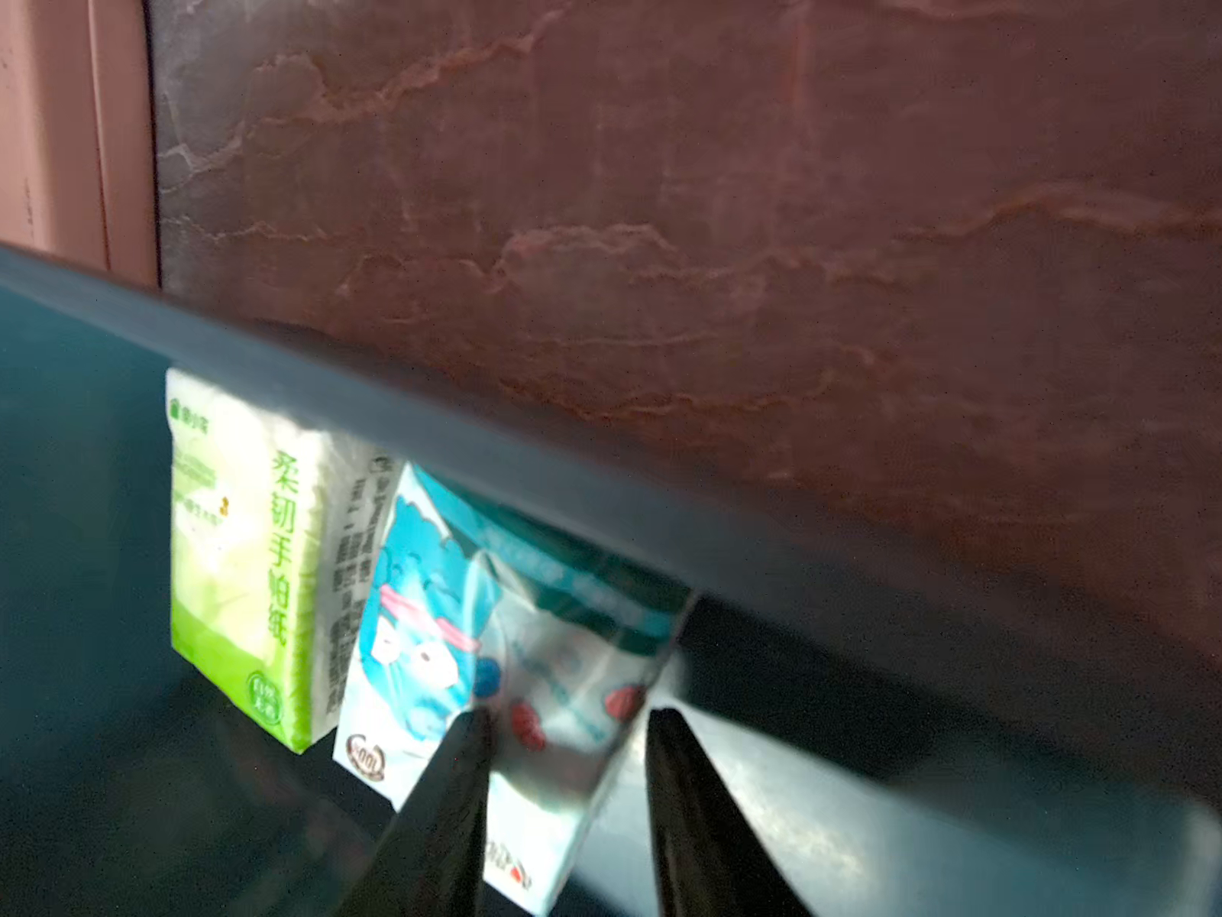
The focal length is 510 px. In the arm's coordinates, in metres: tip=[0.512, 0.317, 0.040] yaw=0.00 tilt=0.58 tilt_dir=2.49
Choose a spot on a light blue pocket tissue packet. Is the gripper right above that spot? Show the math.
Light blue pocket tissue packet: pixel (443, 636)
Spot straight below the gripper: (564, 742)
Gap right in the image ≈ -0.018 m
Gap up in the image ≈ 0.021 m
Image right, in the arm's axes = (cos(yaw), sin(yaw)) = (cos(0.00), sin(0.00)) = (1.000, 0.000)
Image up, in the arm's axes = (-sin(yaw), cos(yaw)) = (0.000, 1.000)
Move = gap right * image right + gap up * image up = -0.018 * (1.000, 0.000) + 0.021 * (0.000, 1.000) = (-0.018, 0.021) m
New position = tip + move = (0.512, 0.317) + (-0.018, 0.021) = (0.494, 0.338) m
Length of the move = sqrt((-0.018)^2 + 0.021^2) = 0.028 m
Lined up (within 0.02 m)? 0.028 >= 0.02, so no
